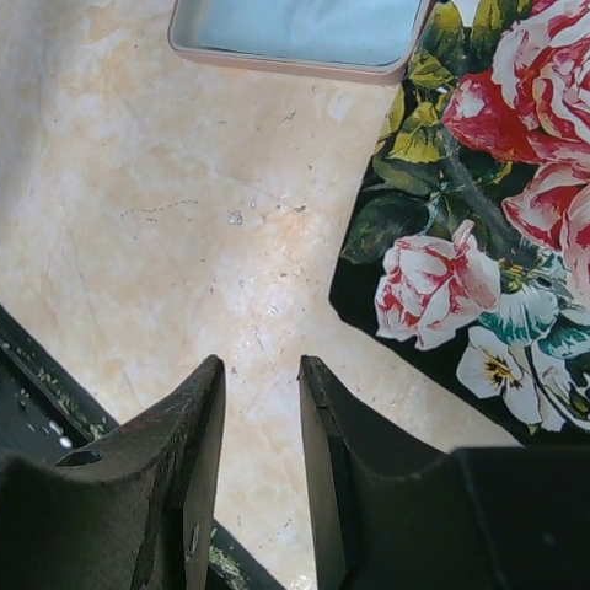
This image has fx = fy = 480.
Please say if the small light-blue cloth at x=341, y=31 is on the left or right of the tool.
right
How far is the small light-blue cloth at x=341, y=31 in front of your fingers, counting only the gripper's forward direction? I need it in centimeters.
around 19.0 cm
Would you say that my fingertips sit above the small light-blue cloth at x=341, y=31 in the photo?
no
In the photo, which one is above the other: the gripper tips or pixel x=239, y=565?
the gripper tips
